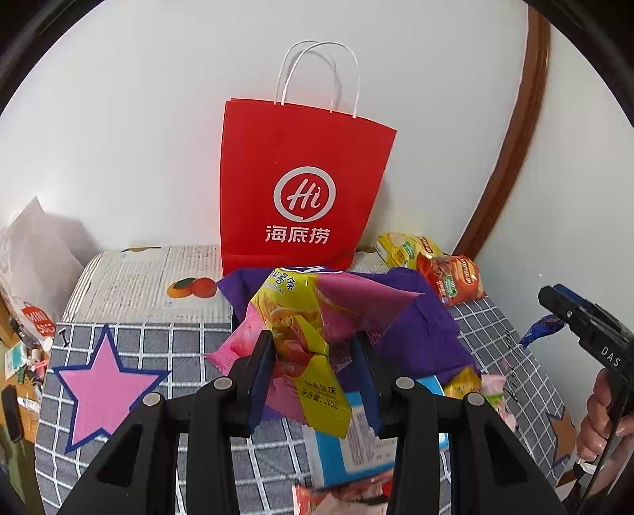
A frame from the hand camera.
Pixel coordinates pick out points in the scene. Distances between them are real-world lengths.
What is the distance between pixel [188, 323] and pixel [469, 197], measured point to point? ~28.9 inches
Guess how far pixel [188, 323] is from the lens. ~11.8 inches
By what amount is pixel [430, 278] deeper than pixel [327, 119]? ~7.1 inches
Depth estimate for pixel [366, 388], please. ~3.3 inches
Going by depth from the camera, is pixel [423, 313] the nearer one relative to pixel [469, 197]? Yes
Find the depth of pixel [174, 158]. ~12.5 inches
